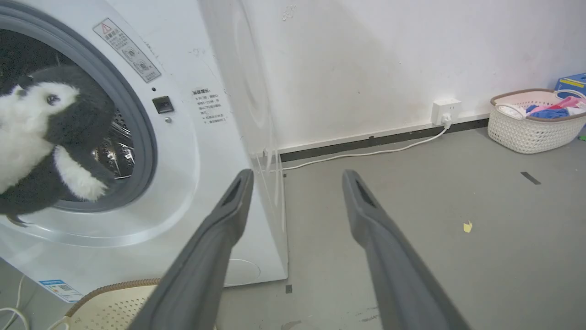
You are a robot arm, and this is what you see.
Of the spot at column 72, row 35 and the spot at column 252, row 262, the spot at column 72, row 35 is higher.
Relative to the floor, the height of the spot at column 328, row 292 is 0 cm.
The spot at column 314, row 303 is 0 cm above the floor.
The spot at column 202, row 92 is 50 cm above the floor.
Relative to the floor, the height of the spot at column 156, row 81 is 52 cm.
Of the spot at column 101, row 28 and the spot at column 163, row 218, the spot at column 101, row 28 is higher.
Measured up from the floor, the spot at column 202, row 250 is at 51 cm.
